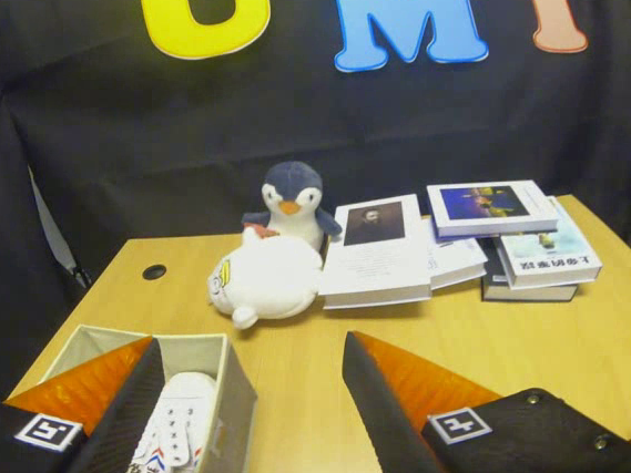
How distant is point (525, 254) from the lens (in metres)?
0.539

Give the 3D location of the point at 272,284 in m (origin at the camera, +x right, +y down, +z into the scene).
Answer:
(-0.062, 0.082, 0.535)

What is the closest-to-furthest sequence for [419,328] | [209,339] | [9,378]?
[209,339], [419,328], [9,378]

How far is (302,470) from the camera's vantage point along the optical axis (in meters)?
0.354

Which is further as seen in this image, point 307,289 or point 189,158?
point 189,158

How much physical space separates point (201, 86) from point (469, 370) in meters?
0.794

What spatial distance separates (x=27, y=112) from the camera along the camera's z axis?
70.2 cm

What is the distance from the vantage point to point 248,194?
863 millimetres

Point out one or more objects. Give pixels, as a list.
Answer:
- white shoe (169,442)
- open storage box (224,453)

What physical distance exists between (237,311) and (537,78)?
0.850 meters

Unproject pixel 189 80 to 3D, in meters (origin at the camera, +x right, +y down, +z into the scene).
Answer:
(-0.269, -0.394, 0.695)

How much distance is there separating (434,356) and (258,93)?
666 mm

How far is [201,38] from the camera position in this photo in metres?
0.638

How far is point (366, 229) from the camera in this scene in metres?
0.660

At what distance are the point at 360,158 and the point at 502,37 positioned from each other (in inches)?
18.92

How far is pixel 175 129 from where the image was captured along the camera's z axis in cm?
76.1

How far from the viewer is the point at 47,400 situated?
8.2 centimetres

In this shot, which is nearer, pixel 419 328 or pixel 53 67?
pixel 419 328
